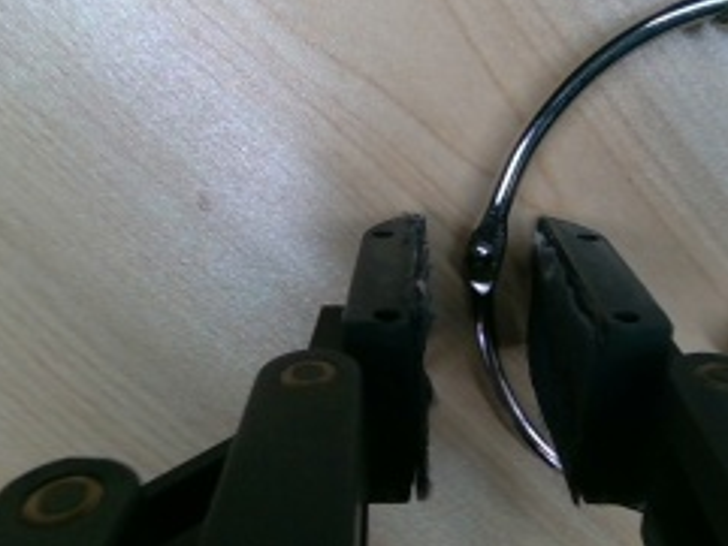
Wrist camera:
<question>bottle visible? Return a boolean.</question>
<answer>False</answer>
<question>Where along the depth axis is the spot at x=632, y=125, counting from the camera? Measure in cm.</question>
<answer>9.7</answer>
